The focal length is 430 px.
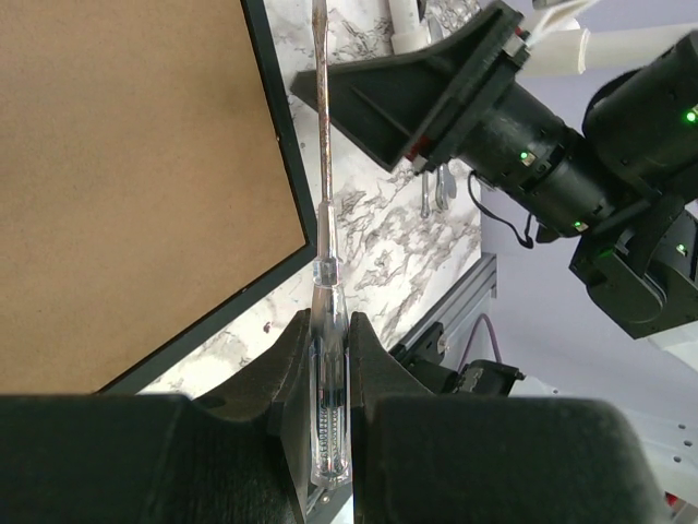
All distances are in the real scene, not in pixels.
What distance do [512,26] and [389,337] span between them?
38.5 centimetres

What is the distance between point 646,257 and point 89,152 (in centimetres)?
31.6

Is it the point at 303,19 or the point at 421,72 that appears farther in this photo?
the point at 303,19

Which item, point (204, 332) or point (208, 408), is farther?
point (204, 332)

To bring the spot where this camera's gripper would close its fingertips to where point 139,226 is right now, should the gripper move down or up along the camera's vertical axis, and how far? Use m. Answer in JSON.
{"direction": "up", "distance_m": 0.043}

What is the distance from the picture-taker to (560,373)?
0.792 metres

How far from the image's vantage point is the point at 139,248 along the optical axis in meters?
0.252

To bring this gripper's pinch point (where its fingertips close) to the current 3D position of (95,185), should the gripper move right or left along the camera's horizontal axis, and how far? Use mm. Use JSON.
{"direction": "left", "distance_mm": 131}

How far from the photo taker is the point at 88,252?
0.755 feet

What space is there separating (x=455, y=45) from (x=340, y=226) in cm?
21.8

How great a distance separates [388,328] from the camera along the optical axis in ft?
1.721

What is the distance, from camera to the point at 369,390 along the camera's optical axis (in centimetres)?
8.1

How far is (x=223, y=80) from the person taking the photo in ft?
0.902

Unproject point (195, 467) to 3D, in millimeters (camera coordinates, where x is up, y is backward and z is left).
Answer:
(-21, -44, 16)

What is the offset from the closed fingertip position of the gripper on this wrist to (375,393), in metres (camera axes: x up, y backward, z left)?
(-0.004, 0.071, -0.011)

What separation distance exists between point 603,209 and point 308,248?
0.219 metres

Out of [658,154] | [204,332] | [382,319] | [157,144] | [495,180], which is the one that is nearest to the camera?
[658,154]

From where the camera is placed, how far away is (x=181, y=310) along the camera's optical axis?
0.282 meters

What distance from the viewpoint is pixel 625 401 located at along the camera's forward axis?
0.738 metres

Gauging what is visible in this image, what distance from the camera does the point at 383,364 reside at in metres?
0.096

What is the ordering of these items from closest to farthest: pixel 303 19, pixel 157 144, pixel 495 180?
pixel 157 144 < pixel 495 180 < pixel 303 19

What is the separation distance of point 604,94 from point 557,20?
0.051 metres

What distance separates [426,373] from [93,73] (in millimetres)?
464

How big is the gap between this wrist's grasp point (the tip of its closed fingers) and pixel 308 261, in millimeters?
221

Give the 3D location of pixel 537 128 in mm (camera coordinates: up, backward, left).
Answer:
(82, -249, -108)

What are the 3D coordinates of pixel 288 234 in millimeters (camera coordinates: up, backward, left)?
(27, -345, 52)
